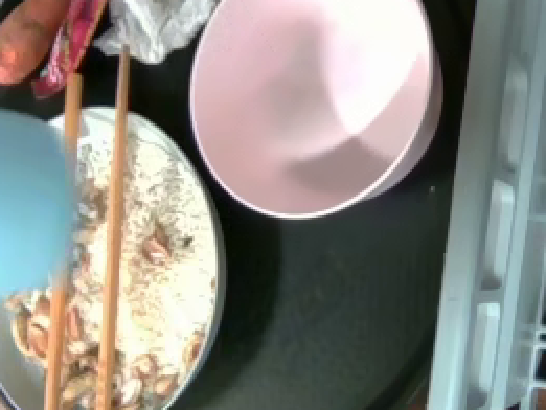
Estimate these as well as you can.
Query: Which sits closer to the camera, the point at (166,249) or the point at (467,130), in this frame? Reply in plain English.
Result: Of the point at (166,249) and the point at (467,130), the shallower in depth is the point at (467,130).
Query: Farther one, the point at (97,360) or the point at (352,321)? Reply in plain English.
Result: Between the point at (352,321) and the point at (97,360), the one that lies farther from the camera is the point at (97,360).
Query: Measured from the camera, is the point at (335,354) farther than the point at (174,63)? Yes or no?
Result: no
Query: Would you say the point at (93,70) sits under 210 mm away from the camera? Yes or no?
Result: no
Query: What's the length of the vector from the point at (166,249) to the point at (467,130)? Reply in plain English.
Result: The distance separating the point at (166,249) and the point at (467,130) is roughly 214 mm.
